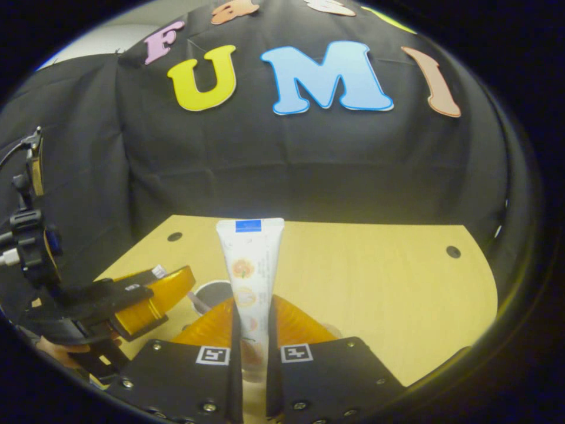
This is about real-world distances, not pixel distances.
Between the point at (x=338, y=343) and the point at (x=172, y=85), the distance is 939 mm.
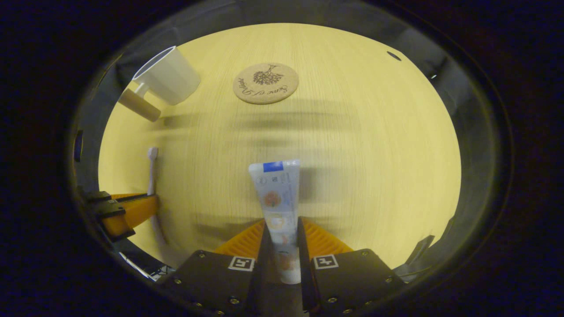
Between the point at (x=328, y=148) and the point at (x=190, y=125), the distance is 178 mm.
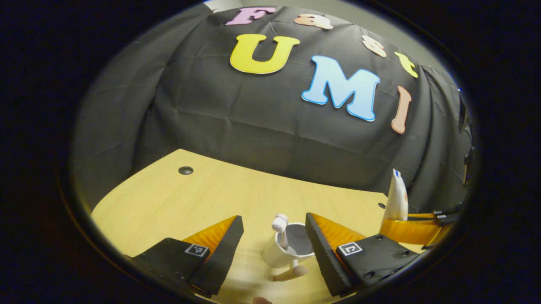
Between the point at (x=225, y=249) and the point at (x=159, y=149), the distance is 921 mm.
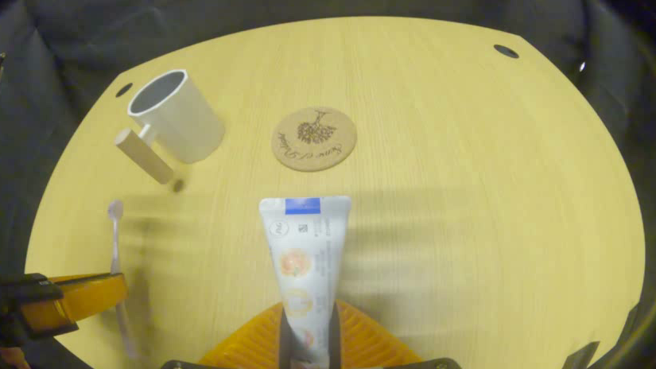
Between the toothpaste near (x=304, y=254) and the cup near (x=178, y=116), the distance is 204 mm.
